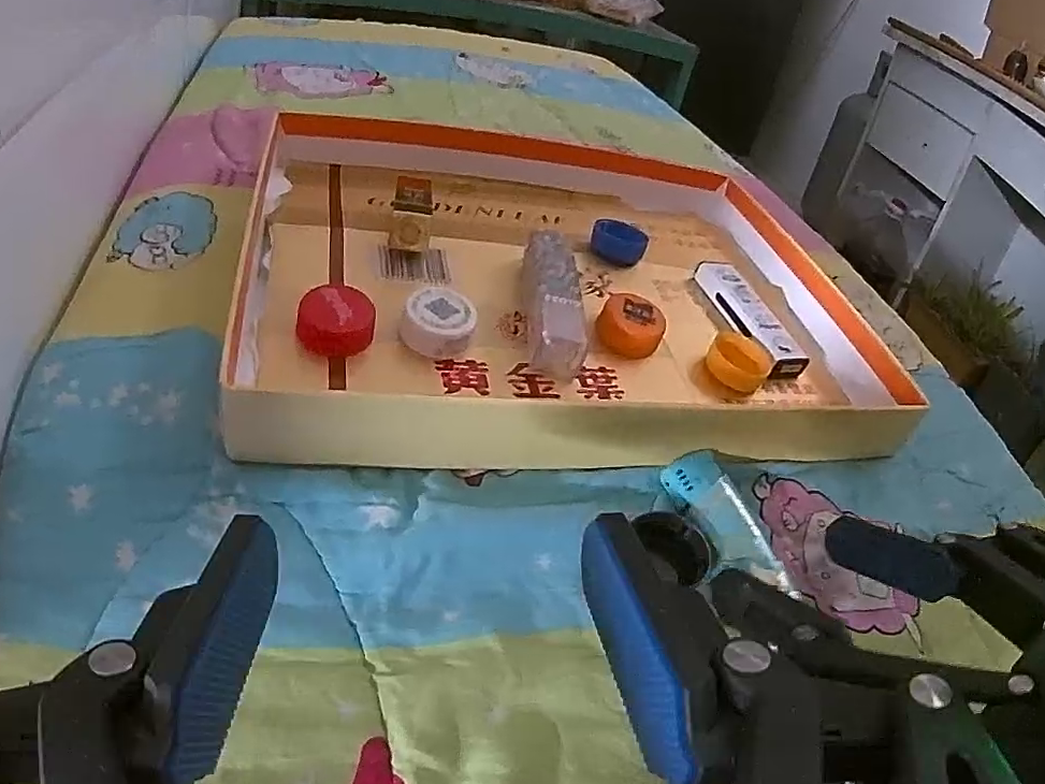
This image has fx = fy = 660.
In camera coordinates, the red cap has a depth of 24 cm.
Side to side, the width of the red cap is about 3 cm.
